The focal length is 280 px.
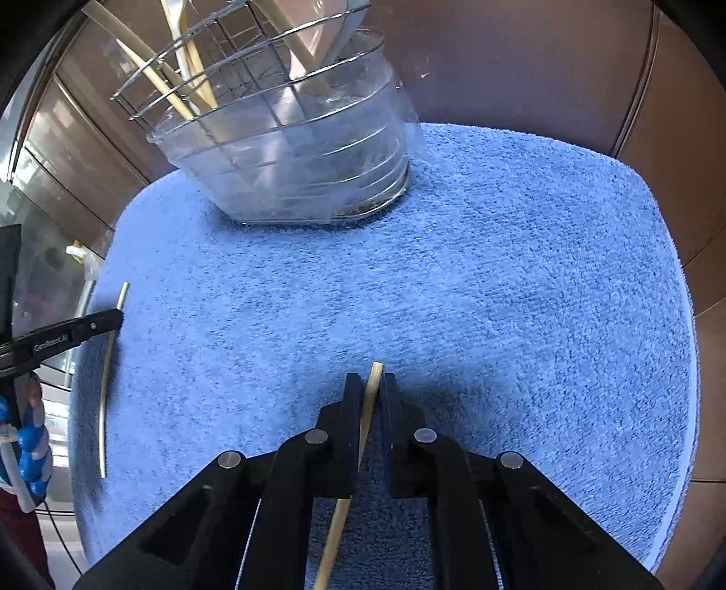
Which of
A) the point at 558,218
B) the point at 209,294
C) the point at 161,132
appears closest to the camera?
the point at 161,132

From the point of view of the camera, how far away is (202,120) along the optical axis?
8.6cm

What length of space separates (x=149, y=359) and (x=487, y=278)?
233mm

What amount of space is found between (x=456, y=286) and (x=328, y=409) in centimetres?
8.5

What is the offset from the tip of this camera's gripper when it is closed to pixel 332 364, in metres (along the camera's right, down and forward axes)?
(-0.019, -0.010, 0.004)

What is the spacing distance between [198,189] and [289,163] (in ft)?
0.560

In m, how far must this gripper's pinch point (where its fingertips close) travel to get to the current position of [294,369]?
0.040

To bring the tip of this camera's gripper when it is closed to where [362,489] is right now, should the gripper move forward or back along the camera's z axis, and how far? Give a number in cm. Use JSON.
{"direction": "back", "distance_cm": 1.9}

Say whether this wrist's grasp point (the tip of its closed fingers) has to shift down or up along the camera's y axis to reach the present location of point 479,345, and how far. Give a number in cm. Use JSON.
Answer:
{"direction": "up", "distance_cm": 2.0}

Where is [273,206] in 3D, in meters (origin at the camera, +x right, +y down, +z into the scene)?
(-0.057, -0.061, 0.151)

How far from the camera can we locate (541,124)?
6.46 inches

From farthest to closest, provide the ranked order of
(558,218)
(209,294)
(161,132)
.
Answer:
(209,294) > (558,218) > (161,132)

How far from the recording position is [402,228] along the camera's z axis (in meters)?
0.153

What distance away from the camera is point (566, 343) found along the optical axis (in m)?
0.114

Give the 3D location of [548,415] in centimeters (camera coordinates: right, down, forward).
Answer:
(8.3, 5.0, 10.4)

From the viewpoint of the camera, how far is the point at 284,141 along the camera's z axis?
0.341ft

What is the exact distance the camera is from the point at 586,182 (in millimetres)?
142

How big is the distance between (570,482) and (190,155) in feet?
0.844

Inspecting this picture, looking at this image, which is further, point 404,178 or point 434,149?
point 434,149

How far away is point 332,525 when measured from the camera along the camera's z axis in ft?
0.328

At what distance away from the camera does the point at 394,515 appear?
0.103m

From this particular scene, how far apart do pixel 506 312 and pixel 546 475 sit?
0.084 metres

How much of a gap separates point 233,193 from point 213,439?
0.147 m

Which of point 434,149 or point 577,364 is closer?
point 577,364

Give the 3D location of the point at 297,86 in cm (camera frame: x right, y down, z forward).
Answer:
(-2.6, -7.9, 7.3)

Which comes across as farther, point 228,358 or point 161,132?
point 228,358

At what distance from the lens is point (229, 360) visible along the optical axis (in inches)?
5.73
